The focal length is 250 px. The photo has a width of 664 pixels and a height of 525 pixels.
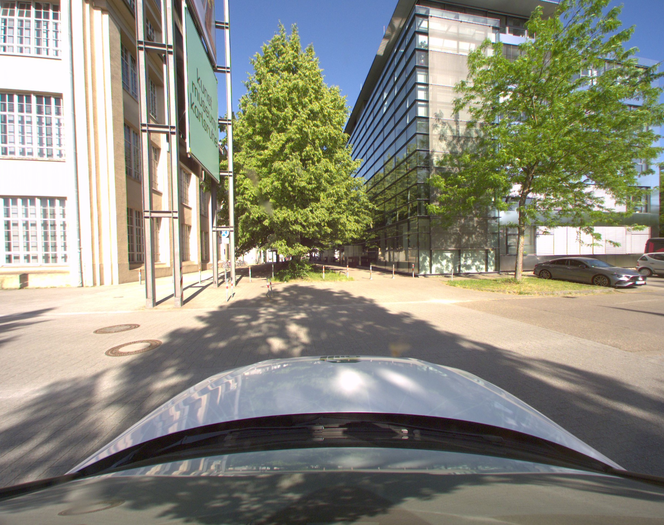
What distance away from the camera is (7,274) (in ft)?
40.7

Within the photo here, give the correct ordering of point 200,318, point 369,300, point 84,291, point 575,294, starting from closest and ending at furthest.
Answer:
point 200,318 → point 369,300 → point 575,294 → point 84,291

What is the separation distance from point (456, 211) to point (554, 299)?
22.1 feet

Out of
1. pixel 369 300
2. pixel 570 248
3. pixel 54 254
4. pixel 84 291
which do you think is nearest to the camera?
pixel 369 300

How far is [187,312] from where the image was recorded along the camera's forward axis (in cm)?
746

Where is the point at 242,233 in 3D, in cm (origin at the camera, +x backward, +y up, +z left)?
(-1546, 167, 586)

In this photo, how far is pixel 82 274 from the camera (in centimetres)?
1290

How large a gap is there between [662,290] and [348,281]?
1424cm

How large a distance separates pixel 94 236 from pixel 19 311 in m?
6.83

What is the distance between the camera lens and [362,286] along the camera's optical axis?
12965 millimetres

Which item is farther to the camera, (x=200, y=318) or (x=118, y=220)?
(x=118, y=220)

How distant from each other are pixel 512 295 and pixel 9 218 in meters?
25.1

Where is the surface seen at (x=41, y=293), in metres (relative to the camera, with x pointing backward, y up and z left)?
(-11.21, -1.44, 13.31)

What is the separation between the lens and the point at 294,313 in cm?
736

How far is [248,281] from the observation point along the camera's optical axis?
15.1 metres

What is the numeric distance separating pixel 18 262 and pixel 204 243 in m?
17.6

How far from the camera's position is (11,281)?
488 inches

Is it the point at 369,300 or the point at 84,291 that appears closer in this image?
the point at 369,300

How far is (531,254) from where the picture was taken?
61.8ft

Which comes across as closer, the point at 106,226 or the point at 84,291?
the point at 84,291

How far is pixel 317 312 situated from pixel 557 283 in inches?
511

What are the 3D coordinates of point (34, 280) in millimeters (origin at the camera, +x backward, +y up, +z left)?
(-12561, -967, 15253)

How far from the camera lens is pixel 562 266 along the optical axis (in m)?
14.2
